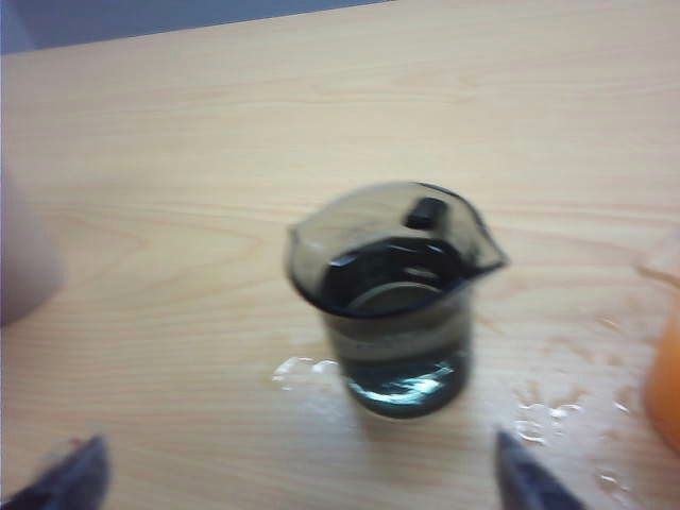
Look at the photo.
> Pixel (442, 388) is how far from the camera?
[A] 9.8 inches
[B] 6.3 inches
[B]
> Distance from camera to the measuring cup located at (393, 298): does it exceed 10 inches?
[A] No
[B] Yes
[A]
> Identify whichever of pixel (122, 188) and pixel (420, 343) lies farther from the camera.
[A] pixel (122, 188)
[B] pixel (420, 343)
[A]
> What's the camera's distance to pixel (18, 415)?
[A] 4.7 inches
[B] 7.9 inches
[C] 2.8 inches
[B]
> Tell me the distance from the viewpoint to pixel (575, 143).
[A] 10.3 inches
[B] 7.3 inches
[A]
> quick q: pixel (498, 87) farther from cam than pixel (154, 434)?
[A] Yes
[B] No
[A]
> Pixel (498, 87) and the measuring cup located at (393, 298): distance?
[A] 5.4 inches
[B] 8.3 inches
[B]
